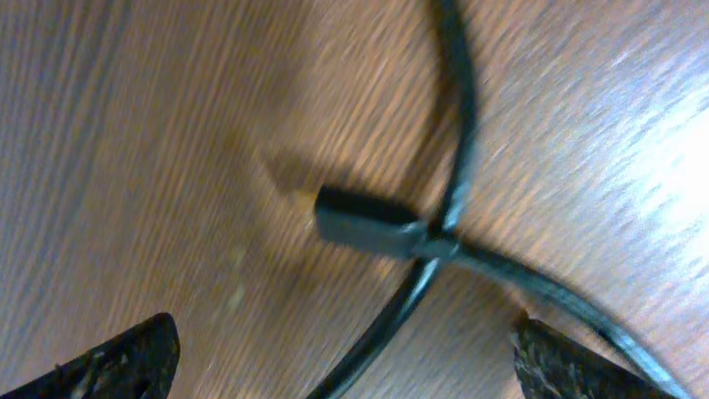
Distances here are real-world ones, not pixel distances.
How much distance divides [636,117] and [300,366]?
112 mm

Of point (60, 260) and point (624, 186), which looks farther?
point (60, 260)

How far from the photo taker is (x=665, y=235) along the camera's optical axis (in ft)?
0.273

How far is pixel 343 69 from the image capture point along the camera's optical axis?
94 millimetres

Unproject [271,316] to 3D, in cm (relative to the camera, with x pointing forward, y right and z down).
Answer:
(11.7, -2.6, 3.7)

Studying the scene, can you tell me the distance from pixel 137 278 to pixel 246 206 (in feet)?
0.176

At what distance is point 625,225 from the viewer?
0.085 meters

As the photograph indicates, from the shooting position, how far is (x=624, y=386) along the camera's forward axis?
6.3 cm

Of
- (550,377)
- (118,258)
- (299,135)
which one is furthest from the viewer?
(118,258)

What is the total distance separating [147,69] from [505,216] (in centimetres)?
10.8

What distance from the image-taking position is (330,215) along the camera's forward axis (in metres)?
0.097

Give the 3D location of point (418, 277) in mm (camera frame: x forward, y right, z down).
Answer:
(96, 17, 20)

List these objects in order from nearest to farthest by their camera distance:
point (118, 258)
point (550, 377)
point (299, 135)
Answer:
point (550, 377)
point (299, 135)
point (118, 258)

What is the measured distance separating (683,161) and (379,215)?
67 mm

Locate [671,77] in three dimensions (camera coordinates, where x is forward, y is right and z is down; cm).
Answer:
(7.7, 6.5, -2.5)

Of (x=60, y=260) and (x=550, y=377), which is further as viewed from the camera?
(x=60, y=260)

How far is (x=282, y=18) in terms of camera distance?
9.5 cm

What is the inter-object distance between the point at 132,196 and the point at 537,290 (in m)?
0.123

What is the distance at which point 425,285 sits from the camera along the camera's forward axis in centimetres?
9.7

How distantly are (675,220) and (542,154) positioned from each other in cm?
3.1

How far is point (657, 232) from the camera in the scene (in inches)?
3.29

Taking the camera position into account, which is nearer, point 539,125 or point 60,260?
point 539,125

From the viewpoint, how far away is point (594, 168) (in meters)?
0.084
